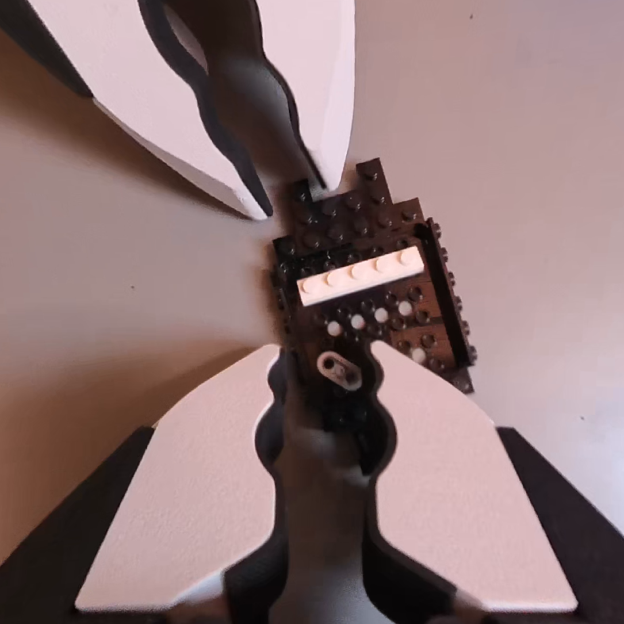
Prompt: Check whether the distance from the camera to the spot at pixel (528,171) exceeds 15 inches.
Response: no

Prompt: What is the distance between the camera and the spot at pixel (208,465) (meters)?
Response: about 0.083 meters

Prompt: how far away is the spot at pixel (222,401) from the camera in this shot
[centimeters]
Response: about 10.1 centimeters

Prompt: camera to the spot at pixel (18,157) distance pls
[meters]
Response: about 0.178 meters

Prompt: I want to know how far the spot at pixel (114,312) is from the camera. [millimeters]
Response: about 163 millimeters

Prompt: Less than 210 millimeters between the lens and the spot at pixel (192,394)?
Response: yes

